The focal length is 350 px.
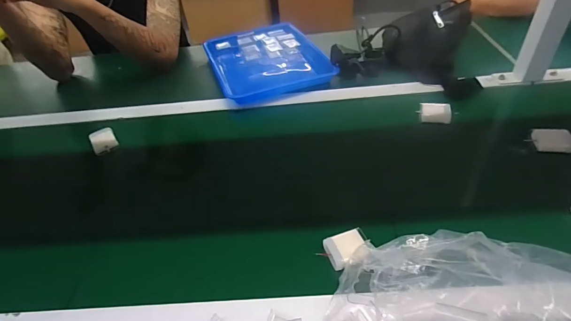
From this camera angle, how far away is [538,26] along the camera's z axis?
0.621 m

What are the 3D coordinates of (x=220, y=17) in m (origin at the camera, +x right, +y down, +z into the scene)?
(-0.486, -1.072, 2.614)

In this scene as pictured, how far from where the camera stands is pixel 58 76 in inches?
32.94

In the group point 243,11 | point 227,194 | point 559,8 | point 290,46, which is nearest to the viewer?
point 559,8

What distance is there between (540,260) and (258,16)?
247.7cm

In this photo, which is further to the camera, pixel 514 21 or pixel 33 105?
pixel 33 105

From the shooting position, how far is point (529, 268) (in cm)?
38.5

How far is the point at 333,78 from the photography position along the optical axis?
2.526ft

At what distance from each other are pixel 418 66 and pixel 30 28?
0.801 metres

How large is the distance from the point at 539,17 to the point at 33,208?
55.34 inches

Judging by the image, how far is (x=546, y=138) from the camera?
1.779 ft

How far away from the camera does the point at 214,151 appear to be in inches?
36.72

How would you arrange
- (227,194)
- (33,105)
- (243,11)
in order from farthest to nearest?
(243,11) > (33,105) > (227,194)

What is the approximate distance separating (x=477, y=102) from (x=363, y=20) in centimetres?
209.1

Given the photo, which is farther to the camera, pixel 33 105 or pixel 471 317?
pixel 33 105

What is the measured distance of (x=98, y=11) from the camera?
2.142 feet

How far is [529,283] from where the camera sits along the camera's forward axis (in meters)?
0.368

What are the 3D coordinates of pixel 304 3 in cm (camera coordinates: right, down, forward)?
(13.5, -114.2, 254.3)

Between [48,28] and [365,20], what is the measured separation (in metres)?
2.191

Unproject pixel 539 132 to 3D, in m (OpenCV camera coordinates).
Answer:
(0.402, -0.044, 0.552)

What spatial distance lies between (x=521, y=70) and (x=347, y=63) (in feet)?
1.090

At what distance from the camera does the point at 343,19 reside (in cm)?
256.8

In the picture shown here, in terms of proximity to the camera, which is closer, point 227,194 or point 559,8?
point 559,8
